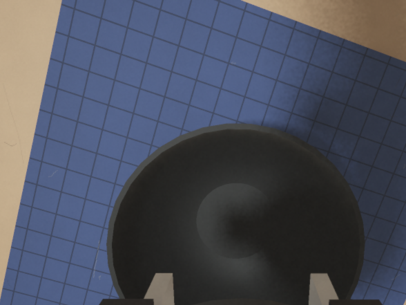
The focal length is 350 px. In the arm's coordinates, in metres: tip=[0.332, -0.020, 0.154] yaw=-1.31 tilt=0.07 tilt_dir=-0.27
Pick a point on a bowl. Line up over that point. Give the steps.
Bowl: at (235, 219)
Spot straight below the gripper: (236, 210)
Gap right in the image ≈ -0.001 m
Gap up in the image ≈ -0.007 m
Image right, in the arm's axes = (cos(yaw), sin(yaw)) = (cos(-1.31), sin(-1.31)) = (0.258, -0.966)
Image up, in the arm's axes = (-sin(yaw), cos(yaw)) = (0.966, 0.258)
Move = gap right * image right + gap up * image up = -0.001 * (0.258, -0.966) + (-0.007) * (0.966, 0.258) = (-0.007, -0.001) m
Goal = tip + move = (0.332, -0.020) + (-0.007, -0.001) = (0.325, -0.021) m
Length of the move = sqrt((-0.007)^2 + (-0.001)^2) = 0.007 m
Lined up already (within 0.02 m)? 0.007 < 0.02, so yes
